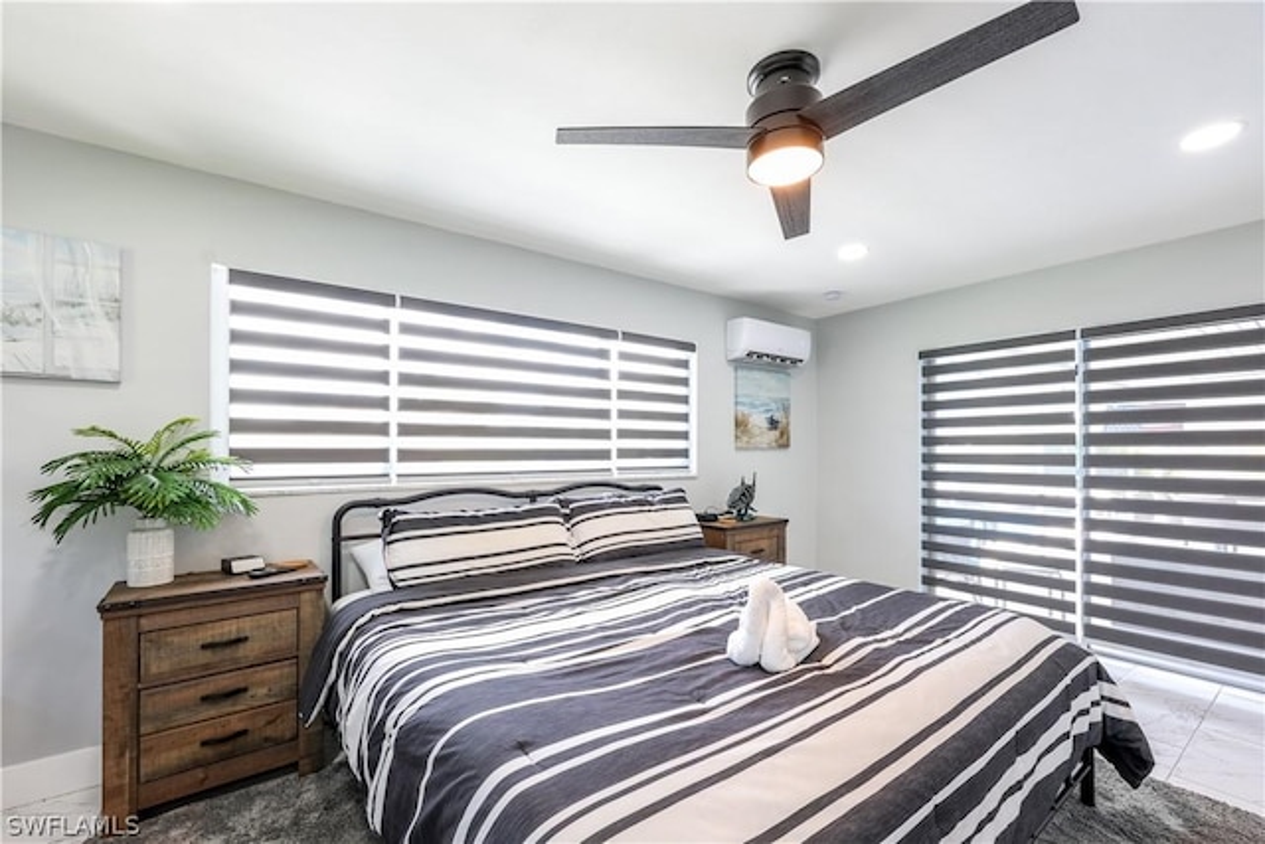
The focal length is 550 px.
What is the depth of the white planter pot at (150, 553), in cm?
205.7
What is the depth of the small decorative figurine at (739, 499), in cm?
395.9
